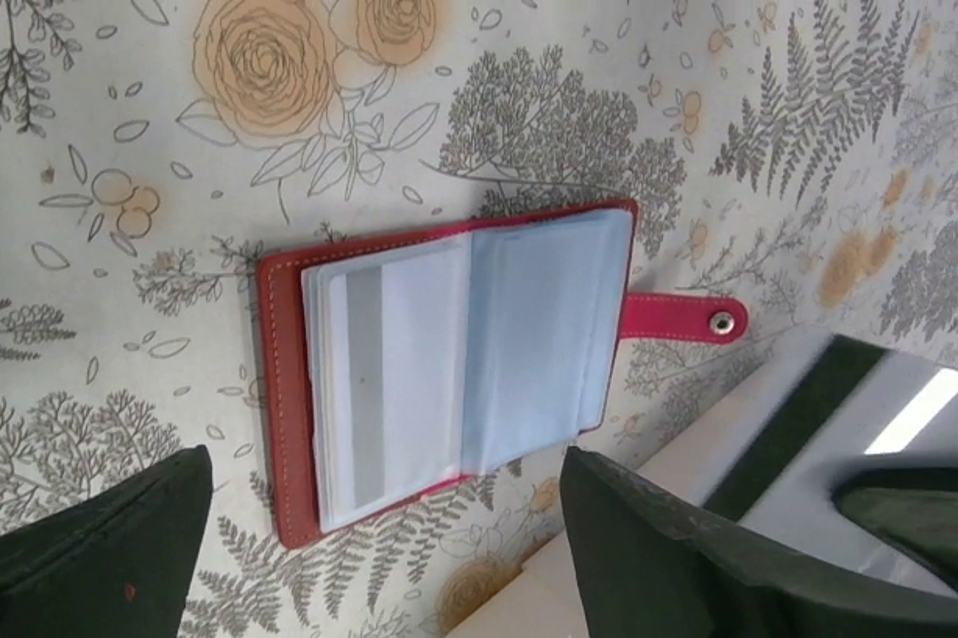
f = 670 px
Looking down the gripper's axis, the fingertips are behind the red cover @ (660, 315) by 125 mm.
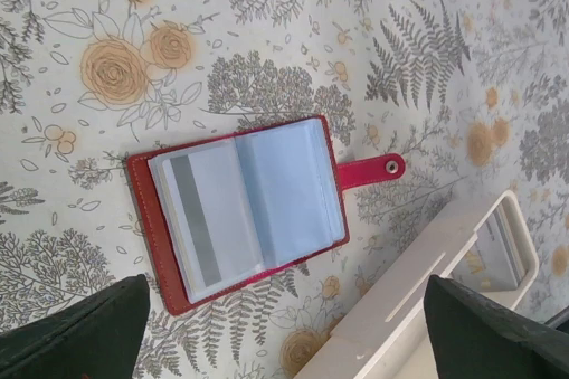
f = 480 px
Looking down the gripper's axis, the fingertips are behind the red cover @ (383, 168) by 203 mm.
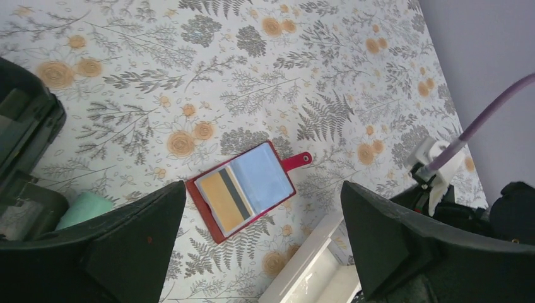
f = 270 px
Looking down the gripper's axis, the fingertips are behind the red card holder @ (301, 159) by 207 mm.
